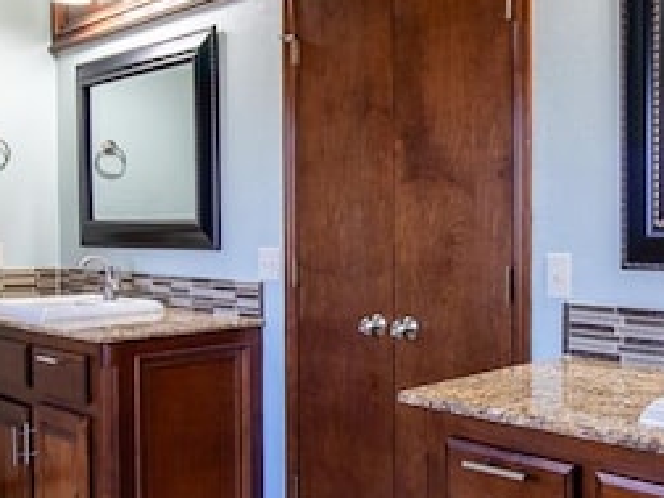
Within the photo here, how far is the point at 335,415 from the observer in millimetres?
2512

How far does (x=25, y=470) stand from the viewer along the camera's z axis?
2.91 metres

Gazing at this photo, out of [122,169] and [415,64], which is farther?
[122,169]

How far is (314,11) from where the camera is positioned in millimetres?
2579

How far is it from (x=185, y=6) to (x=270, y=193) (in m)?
0.84

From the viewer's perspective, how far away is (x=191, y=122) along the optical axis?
3.09m

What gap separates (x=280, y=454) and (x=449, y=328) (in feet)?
2.96

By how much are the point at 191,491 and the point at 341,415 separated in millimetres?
565

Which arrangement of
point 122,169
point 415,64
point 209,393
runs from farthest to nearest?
point 122,169 → point 209,393 → point 415,64

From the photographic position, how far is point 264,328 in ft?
9.16

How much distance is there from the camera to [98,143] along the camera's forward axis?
3695mm

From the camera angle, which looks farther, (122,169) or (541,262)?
(122,169)

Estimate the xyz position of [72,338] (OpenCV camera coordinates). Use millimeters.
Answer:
(-748, 274, 2554)

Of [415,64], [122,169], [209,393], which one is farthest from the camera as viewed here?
[122,169]

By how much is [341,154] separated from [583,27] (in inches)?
35.5

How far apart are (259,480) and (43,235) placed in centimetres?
181

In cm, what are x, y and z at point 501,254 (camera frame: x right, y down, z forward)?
(45, 1, 201)

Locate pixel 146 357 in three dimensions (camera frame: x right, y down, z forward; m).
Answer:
(-0.54, 0.33, 2.53)

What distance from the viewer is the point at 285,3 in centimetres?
267

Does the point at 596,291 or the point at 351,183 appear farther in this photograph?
the point at 351,183

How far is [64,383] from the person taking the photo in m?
2.63

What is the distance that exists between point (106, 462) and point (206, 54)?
4.75 ft

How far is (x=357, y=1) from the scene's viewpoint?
243cm
